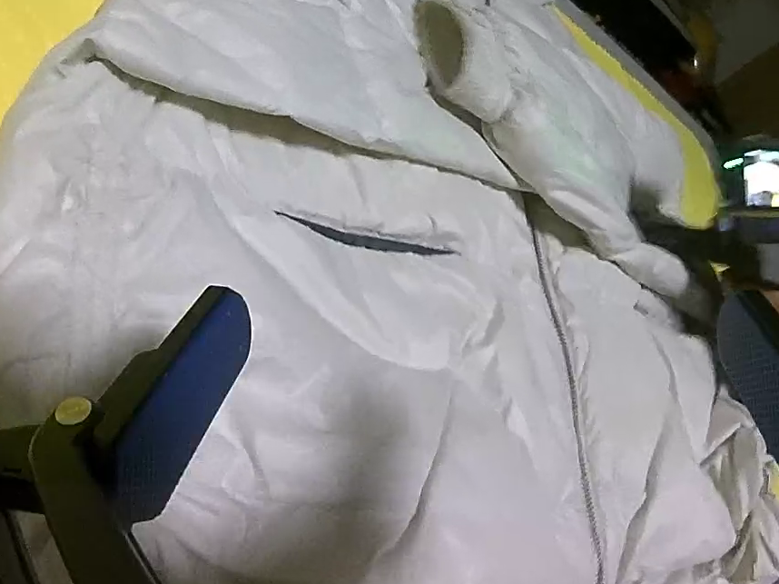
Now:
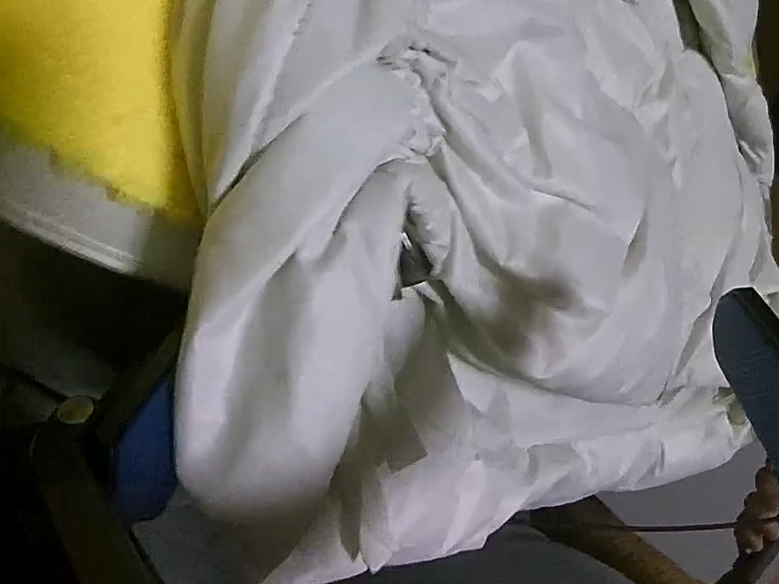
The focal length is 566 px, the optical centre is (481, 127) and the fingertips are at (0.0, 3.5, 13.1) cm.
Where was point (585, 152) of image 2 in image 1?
[316, 453]
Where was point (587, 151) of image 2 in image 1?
[319, 451]
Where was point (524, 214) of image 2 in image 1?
[238, 524]
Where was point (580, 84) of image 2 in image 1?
[317, 392]
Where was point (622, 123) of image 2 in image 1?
[407, 398]
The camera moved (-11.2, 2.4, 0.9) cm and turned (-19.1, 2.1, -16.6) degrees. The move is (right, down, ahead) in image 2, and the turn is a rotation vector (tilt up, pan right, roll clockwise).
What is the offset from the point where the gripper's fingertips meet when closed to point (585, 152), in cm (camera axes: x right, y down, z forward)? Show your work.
Same point in image 1: (316, 453)
Lens distortion: too large to triangulate
Depth ~ 16.9 cm
Right of the camera = (x - centre x) * depth / focal length = (585 - 481) * 16.9 / 566 = 3.1 cm
Down from the camera = (y - centre y) * depth / focal length = (152 - 127) * 16.9 / 566 = 0.7 cm
Offset = (right, down, depth) - fingertips = (3.1, 0.7, 16.9) - (0.0, 3.5, 13.1) = (3.1, -2.8, 3.8) cm
Between the fingers? no
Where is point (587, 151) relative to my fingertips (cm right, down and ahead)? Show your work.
Same point in image 1: (319, 451)
Lens distortion: too large to triangulate
Depth ~ 17.0 cm
Right of the camera = (x - centre x) * depth / focal length = (587 - 481) * 17.0 / 566 = 3.2 cm
Down from the camera = (y - centre y) * depth / focal length = (151 - 127) * 17.0 / 566 = 0.7 cm
Offset = (right, down, depth) - fingertips = (3.2, 0.7, 17.0) - (0.0, 3.5, 13.1) = (3.2, -2.8, 3.9) cm
Between the fingers? no
